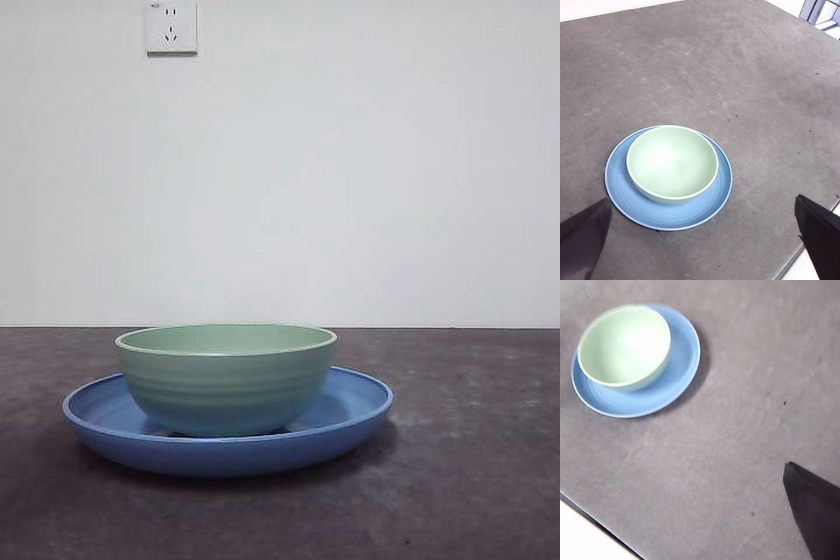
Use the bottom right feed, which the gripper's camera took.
Along where the gripper points, the separation between its tips and the blue plate seen at (681, 363) is three hundred fifty millimetres.
The side of the gripper that the green bowl seen at (624, 345) is on is the left.
The side offset from the fingertips to the blue plate seen at (681, 363) works out to nineteen millimetres to the right.
